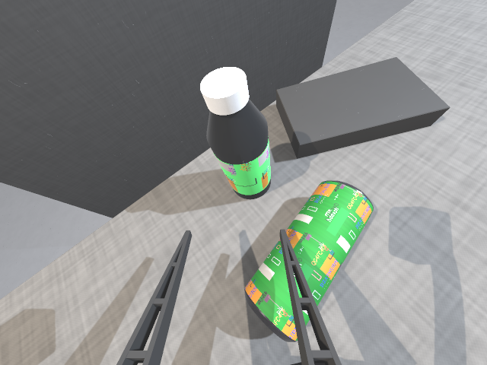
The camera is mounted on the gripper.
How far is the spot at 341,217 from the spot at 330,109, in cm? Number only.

15.0

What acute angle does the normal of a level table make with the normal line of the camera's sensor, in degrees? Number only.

28

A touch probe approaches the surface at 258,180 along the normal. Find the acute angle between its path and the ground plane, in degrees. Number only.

0

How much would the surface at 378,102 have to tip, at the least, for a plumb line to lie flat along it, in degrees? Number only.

90

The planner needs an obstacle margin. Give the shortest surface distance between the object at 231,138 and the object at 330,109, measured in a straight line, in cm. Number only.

4.2

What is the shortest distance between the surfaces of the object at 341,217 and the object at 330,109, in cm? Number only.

5.3

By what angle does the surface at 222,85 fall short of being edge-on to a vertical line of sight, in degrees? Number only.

90

